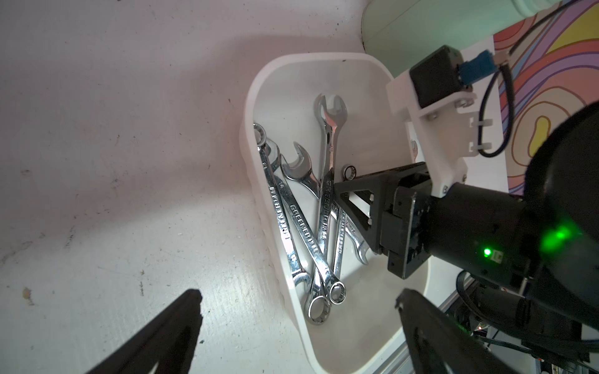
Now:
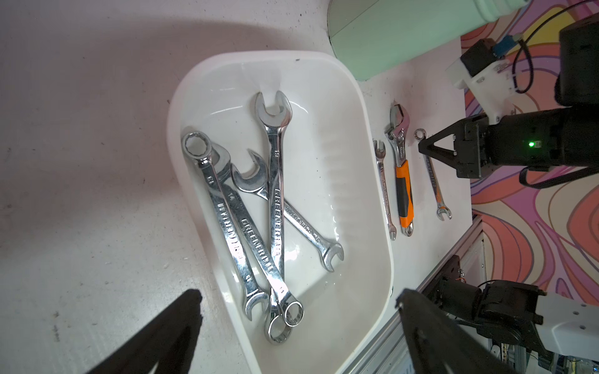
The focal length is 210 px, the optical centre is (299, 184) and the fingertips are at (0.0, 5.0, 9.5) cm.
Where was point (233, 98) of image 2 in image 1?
[287, 96]
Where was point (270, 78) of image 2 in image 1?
[320, 79]
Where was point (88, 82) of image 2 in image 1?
[173, 84]
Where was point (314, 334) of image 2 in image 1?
[353, 318]
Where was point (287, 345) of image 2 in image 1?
[326, 327]
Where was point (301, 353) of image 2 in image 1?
[339, 335]
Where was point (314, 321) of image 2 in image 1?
[351, 307]
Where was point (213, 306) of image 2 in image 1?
[260, 283]
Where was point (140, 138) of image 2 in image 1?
[209, 129]
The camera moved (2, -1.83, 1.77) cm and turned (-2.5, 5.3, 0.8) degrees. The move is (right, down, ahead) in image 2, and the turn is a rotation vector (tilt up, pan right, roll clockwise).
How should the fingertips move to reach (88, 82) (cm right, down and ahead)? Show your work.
Match in image 1: (173, 84)
Lens distortion: small
Corrected for the turn = (173, 84) rotated by (2.5, -5.3, -0.8) degrees = (140, 68)
Shift in x = 140 - 88 = 52 px
Pixels from centre = 140 - 299 = -159 px
Depth = (focal length * move right - pixels from centre * move ahead) / shift = (210 * 2 - (-159) * 1.77) / 52 = (420 - (-281.43)) / 52 = 701.43 / 52 = 13.5 cm
Right of the camera: about -13.7 cm
Down from the camera: about -6.2 cm
From the fingertips = (right, down, depth) - fingertips = (-13.7, -6.2, 13.5) - (0.0, 5.0, 9.5) = (-13.7, -11.2, 4.0) cm
Would the fingertips close on that exact spot? no
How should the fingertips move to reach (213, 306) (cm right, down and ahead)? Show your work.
Match in image 1: (260, 283)
Lens distortion: small
Corrected for the turn = (260, 283) rotated by (2.5, -5.3, -0.8) degrees = (242, 275)
Shift in y = 275 - 306 = -31 px
Pixels from centre = 275 - 184 = 91 px
Depth = (focal length * move down - pixels from centre * move ahead) / shift = (210 * (-1.83) - 91 * 1.77) / (-31) = (-384.3 - 161.07) / (-31) = -545.37 / (-31) = 17.6 cm
Right of the camera: about -7.2 cm
Down from the camera: about 9.6 cm
From the fingertips = (right, down, depth) - fingertips = (-7.2, 9.6, 17.6) - (0.0, 5.0, 9.5) = (-7.2, 4.6, 8.1) cm
Would the fingertips close on that exact spot? no
